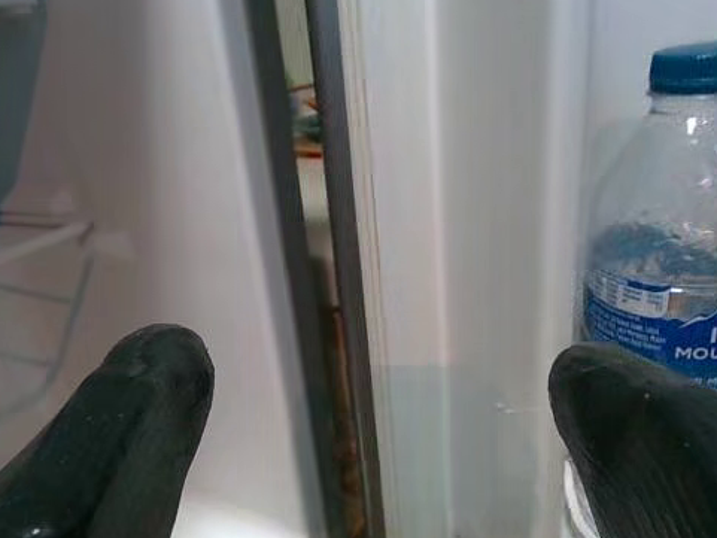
Tell me whether the point at [64, 233] is closer to the camera than the point at [169, 415]. True or false?
Answer: false
Give me the depth of the point at [507, 125]. I need it in millimetres. Roughly is fine. Don't use digits.
Answer: one hundred eighty-seven millimetres
How far is the point at [5, 198] from where the picture was taken, in millimetres? Roughly is fine. Don't use digits.
Answer: three hundred forty-one millimetres
The point at [43, 209] and the point at [248, 270]: which of them is farther from the lens?
Answer: the point at [43, 209]
How much distance separates the camera from the point at [79, 178], in millimetres? Roughly is fine. Don't use digits.
Answer: three hundred five millimetres
Between the point at [507, 125] and the point at [64, 233], what's the distance, in millimetres? Roughly is fine. Don't use digits.
Answer: two hundred thirty-eight millimetres
